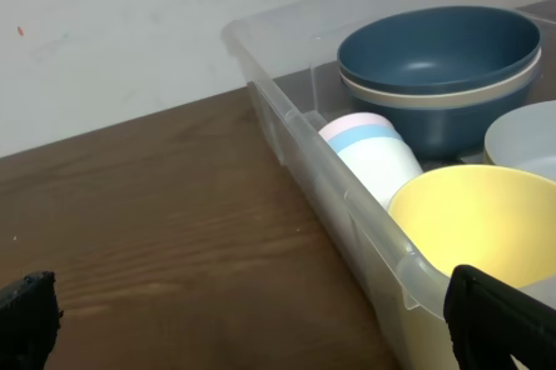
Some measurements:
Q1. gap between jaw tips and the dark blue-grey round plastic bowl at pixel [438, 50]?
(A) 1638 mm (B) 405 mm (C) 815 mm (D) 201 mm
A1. (B) 405 mm

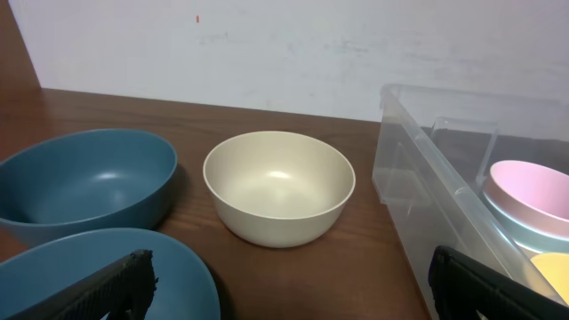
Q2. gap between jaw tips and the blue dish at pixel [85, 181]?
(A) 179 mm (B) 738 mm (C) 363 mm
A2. (C) 363 mm

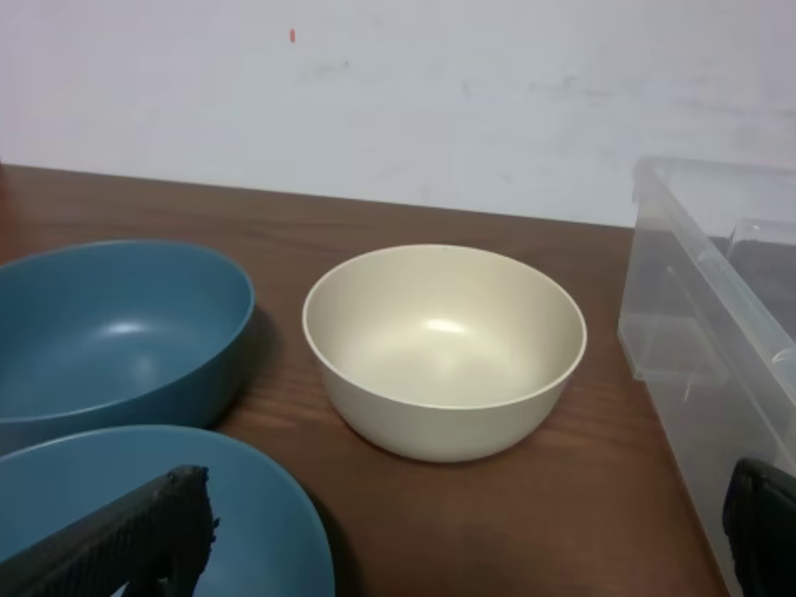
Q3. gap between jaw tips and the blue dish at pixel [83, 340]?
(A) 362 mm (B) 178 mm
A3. (A) 362 mm

